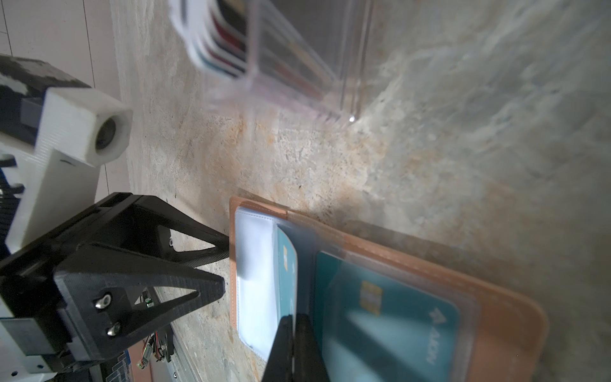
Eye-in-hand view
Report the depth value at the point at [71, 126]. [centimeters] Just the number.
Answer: 11.4
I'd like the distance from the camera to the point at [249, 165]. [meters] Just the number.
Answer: 0.152
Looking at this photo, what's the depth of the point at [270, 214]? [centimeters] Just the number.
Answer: 13.5
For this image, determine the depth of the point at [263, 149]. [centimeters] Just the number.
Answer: 13.8
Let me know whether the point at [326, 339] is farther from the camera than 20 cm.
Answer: No.
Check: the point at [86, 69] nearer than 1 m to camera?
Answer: Yes.
